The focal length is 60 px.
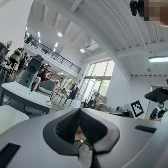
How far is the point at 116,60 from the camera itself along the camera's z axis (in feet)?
8.230

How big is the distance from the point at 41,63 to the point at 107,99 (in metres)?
4.629

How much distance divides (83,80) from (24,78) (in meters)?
6.474

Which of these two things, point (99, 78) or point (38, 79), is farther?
point (99, 78)

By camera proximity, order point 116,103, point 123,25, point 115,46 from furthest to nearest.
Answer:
point 116,103 → point 115,46 → point 123,25

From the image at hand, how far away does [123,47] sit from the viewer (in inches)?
78.85

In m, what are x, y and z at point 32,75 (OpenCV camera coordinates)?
(-1.567, -0.231, 1.541)

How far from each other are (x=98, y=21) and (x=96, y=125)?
2.347 meters

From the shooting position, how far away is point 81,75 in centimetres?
757.2

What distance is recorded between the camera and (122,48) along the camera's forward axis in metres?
2.055

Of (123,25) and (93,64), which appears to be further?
(93,64)

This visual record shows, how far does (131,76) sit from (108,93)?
6.527 feet

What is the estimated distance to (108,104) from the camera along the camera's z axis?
437.6 cm

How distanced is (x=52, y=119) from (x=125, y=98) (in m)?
4.536

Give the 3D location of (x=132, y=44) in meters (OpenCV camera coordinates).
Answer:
(1.719, -1.314, 1.647)

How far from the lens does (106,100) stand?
4.590 metres

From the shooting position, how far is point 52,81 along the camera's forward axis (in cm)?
175.7

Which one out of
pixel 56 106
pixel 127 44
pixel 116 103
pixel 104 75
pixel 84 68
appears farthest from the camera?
pixel 84 68

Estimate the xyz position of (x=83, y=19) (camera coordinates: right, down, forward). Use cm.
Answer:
(1.8, -187.3, 130.2)

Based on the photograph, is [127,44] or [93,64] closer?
[127,44]

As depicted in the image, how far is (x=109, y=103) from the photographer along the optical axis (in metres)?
4.347

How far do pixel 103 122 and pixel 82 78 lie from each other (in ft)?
24.770

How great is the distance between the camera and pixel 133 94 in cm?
331.2
